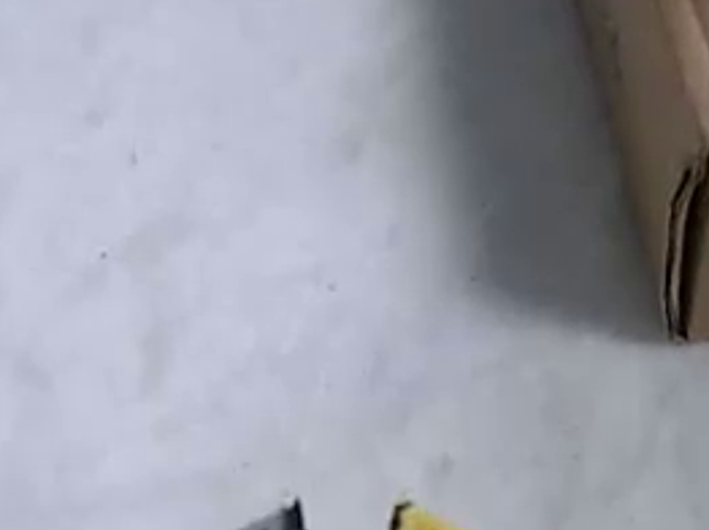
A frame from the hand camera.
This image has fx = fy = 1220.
Query: In terms of distance to the camera, which is greater: the spot at pixel <98, 85> or the spot at pixel <664, 255>?
A) the spot at pixel <664, 255>
B) the spot at pixel <98, 85>
Result: B
Query: Can you tell if the spot at pixel <115, 415> is closer to the camera than the spot at pixel <28, 41>?
A) Yes
B) No
Result: A
Query: How distant is the spot at pixel <115, 415> from the spot at pixel <98, 85>?
A) 7.2 centimetres
B) 3.4 centimetres
Result: A
Query: Can you tell me which is farther away, the spot at pixel <363, 82> or the spot at pixel <136, 474>?
A) the spot at pixel <136, 474>
B) the spot at pixel <363, 82>
Result: B
